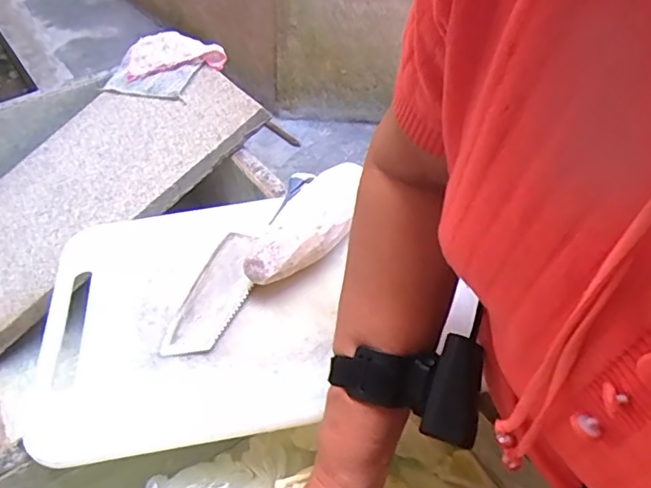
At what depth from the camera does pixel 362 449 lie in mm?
354

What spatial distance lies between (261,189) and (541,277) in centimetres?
49.1

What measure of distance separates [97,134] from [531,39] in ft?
2.551

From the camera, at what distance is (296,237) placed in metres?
0.501

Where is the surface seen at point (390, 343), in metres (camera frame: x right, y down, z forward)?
(0.043, 0.066, 0.358)

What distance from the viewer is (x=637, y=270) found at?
18.4 centimetres

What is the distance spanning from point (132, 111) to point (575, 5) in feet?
2.483

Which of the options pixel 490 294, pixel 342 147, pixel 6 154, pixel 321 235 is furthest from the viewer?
pixel 342 147

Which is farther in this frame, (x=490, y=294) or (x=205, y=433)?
(x=205, y=433)

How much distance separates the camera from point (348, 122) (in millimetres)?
2289

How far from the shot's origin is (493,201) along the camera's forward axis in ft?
0.752

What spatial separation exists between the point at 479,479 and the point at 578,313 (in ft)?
1.019

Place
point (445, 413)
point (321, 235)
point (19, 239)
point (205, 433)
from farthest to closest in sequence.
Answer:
point (19, 239) → point (321, 235) → point (205, 433) → point (445, 413)

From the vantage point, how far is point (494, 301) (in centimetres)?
24.8

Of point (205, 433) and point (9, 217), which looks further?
point (9, 217)

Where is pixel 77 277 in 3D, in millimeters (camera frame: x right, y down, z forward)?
(-264, 36, 549)

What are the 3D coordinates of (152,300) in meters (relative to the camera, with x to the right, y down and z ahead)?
(-0.170, 0.055, 0.511)

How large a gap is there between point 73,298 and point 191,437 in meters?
0.217

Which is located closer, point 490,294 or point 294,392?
point 490,294

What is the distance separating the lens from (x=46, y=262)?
706 mm

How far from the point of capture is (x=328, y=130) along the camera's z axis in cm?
226.2

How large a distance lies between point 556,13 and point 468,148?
0.226 feet

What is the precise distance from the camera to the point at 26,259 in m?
0.727
